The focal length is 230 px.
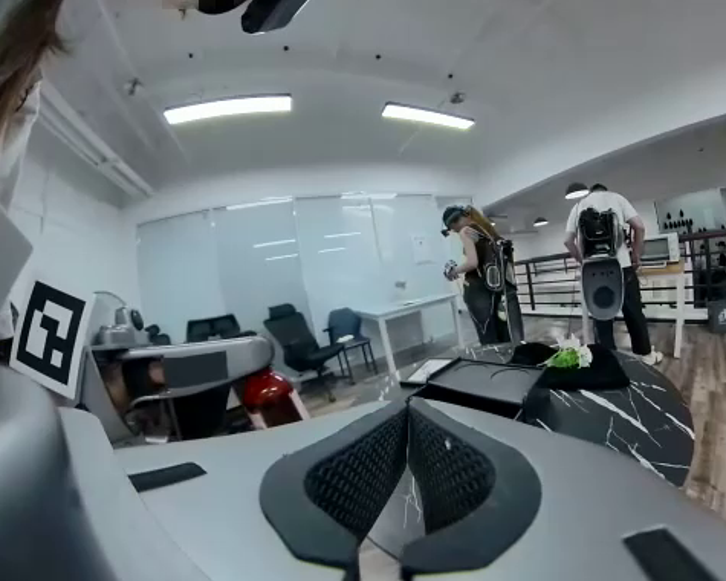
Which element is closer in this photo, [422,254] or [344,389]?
[344,389]

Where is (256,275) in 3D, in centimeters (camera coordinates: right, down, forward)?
(-139.7, -18.5, 295.5)

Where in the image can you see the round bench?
[650,431]

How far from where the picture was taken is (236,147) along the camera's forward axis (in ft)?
9.632

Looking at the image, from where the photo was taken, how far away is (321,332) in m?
3.101

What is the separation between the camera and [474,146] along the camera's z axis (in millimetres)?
3798

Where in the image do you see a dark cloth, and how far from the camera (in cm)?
(598,370), 37.0 cm

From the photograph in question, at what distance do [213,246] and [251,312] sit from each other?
3.281ft

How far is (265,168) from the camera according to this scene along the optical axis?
3.048m

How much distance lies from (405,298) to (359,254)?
96.1 cm

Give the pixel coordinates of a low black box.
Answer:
(483,386)

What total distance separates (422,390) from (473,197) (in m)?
4.407

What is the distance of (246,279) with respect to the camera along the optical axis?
2924 mm

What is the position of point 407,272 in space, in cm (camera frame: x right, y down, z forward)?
(68.1, -27.4, 350.1)

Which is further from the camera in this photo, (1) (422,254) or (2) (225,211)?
(1) (422,254)

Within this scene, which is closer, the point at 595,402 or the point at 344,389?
the point at 595,402

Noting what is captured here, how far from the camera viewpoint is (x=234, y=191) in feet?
9.665

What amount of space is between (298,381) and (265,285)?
4.281 ft

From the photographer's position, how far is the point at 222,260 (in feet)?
9.398

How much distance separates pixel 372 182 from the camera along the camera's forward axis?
3415 mm
